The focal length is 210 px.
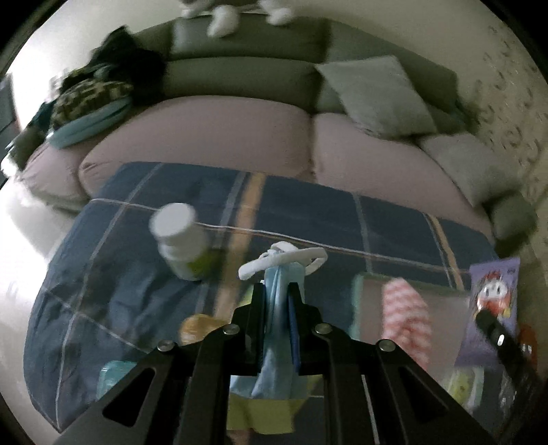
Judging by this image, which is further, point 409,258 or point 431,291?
point 409,258

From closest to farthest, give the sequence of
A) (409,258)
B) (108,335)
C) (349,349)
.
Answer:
1. (349,349)
2. (108,335)
3. (409,258)

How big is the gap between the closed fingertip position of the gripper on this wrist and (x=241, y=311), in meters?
0.037

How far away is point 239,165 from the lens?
17.53 inches

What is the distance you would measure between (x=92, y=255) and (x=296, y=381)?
1.134 feet

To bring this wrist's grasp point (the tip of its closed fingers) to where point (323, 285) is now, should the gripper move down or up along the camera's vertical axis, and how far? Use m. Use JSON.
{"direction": "down", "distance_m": 0.035}

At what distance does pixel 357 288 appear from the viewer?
255 mm

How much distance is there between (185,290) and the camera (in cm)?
25.9

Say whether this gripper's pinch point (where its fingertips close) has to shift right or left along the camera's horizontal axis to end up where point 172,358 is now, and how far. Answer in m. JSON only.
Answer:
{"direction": "left", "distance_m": 0.035}

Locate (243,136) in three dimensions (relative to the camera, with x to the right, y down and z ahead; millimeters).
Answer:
(-80, -269, 519)

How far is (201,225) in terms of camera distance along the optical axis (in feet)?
1.062

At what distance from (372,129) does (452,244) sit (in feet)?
1.536

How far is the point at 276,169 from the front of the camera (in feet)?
1.505

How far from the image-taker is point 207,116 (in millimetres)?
580

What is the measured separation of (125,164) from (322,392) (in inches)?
23.93

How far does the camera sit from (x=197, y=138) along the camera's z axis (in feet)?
1.624

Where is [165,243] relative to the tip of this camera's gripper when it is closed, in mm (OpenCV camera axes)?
(-115, -27, 75)

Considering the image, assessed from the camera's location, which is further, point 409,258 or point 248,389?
point 409,258

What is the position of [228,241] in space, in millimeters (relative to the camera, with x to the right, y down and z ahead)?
(-66, 9, 309)

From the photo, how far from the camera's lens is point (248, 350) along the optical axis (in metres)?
0.070

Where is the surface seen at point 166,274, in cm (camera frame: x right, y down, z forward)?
(-14.9, 5.4, 26.5)

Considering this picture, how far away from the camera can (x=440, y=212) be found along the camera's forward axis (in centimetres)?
43.8

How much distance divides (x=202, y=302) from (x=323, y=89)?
3.042 ft

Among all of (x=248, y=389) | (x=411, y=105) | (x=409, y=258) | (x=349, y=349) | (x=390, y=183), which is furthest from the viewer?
(x=411, y=105)

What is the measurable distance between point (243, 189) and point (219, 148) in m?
0.178

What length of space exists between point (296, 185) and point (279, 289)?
0.324 meters

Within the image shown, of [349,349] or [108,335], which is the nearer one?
[349,349]
